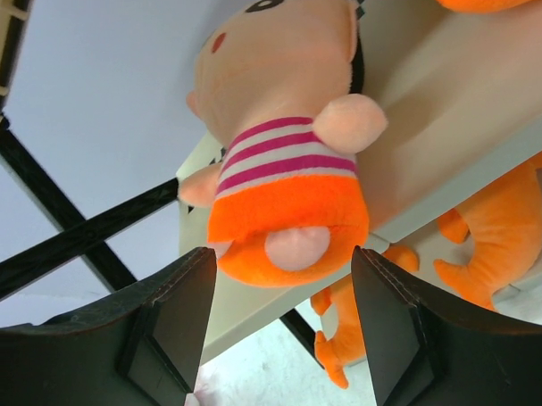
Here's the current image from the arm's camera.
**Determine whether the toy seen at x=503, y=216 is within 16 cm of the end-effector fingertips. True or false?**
false

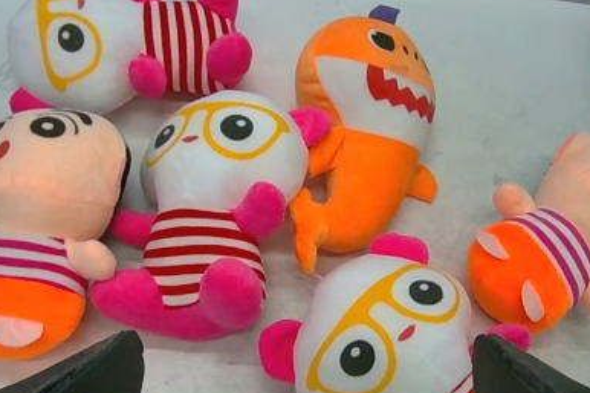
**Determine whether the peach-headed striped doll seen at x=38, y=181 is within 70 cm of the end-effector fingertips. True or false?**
true

